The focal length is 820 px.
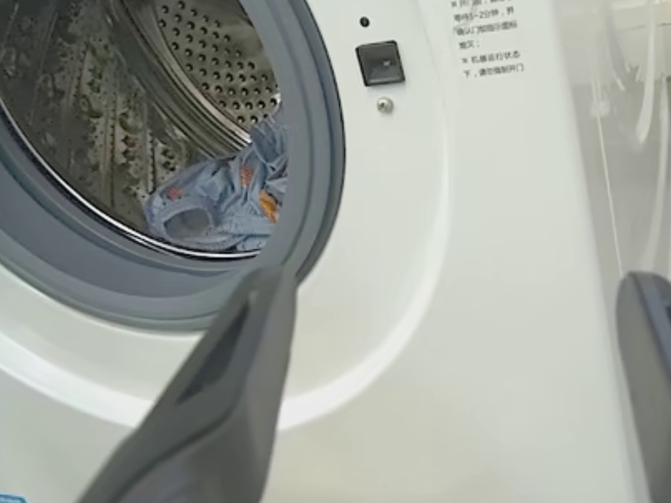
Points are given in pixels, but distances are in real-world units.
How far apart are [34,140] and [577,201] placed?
0.450 metres

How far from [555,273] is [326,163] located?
139mm

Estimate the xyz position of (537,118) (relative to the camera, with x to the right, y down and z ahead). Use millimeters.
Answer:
(95, -62, 373)

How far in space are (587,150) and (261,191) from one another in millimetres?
302

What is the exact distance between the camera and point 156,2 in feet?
2.676

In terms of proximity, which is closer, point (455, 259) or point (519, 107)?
point (519, 107)

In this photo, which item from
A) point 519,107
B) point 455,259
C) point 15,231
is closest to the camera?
point 519,107

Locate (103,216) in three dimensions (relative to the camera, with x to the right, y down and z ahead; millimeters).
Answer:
(-180, -29, 667)

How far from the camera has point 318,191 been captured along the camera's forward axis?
46.7 cm

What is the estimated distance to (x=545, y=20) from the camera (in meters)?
0.347

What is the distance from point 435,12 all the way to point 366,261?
16.7cm

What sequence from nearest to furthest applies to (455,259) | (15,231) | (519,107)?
(519,107), (455,259), (15,231)

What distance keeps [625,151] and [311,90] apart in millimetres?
209

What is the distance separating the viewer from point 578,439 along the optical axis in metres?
0.462

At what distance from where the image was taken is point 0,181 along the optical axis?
0.617m

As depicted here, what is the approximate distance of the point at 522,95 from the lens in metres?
0.369

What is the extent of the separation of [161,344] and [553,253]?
0.976 feet

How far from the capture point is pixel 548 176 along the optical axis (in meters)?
0.385

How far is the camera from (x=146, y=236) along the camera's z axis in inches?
26.05

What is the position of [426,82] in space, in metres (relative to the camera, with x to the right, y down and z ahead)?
(0.046, -0.086, 0.403)

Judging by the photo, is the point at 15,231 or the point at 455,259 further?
the point at 15,231

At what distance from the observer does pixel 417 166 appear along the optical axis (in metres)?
0.432
